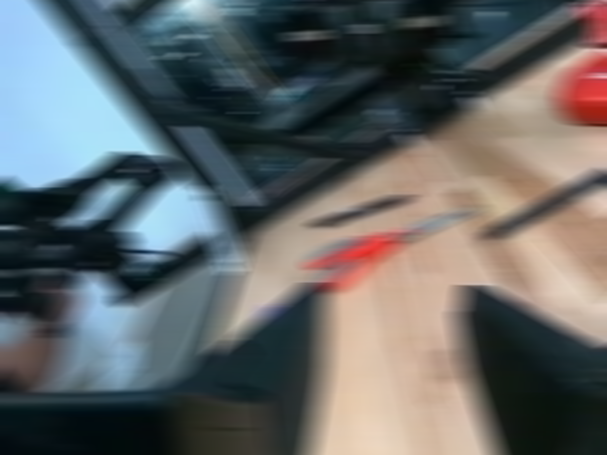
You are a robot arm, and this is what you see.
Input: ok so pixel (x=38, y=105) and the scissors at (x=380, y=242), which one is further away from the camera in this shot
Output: pixel (x=38, y=105)
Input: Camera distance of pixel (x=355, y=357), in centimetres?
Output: It's 36.0 cm away.
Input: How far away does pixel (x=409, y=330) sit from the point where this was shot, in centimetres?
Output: Maybe 34.6 cm.
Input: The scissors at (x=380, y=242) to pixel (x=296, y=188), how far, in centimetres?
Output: About 30.7 cm apart.
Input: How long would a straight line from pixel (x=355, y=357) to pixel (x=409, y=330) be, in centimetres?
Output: About 5.0 cm apart.
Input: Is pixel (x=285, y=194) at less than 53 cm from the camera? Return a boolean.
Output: false
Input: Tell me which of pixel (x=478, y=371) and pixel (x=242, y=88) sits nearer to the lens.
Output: Pixel (x=478, y=371) is closer to the camera.
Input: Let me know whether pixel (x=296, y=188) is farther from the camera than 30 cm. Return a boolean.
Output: true
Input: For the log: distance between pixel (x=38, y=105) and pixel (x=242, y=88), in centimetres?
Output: Looks like 149.0 cm.
